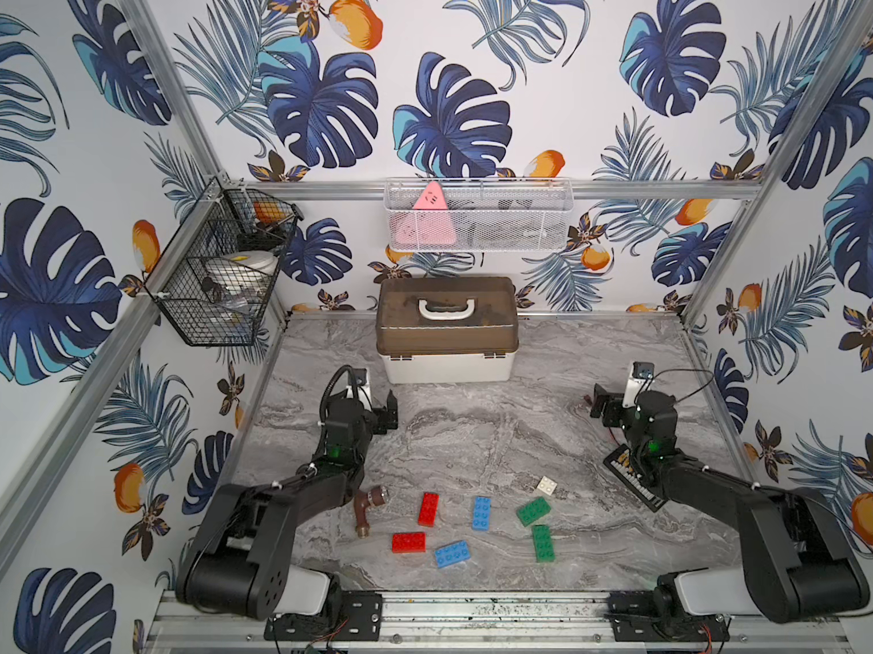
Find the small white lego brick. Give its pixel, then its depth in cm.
(546, 485), 90.3 cm
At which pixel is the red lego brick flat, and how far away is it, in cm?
(401, 541), 83.2 cm
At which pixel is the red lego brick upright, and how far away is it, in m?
(429, 501), 0.881 m
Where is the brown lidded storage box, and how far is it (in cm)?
(447, 334), 95.5 cm
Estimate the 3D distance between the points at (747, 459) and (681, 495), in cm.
52.8
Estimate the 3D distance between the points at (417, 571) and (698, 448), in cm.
67.8
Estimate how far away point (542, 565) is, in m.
0.820
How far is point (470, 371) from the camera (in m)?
1.047
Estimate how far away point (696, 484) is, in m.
0.594
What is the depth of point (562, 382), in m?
1.095
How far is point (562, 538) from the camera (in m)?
0.853
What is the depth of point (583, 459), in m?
0.959
